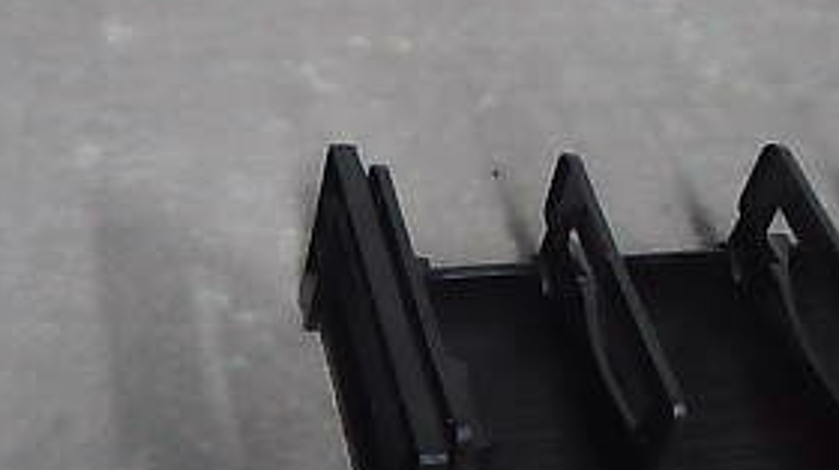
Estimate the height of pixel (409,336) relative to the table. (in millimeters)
Approximately 78 mm
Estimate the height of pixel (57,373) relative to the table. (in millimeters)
Approximately 0 mm
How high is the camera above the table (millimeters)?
Approximately 368 mm
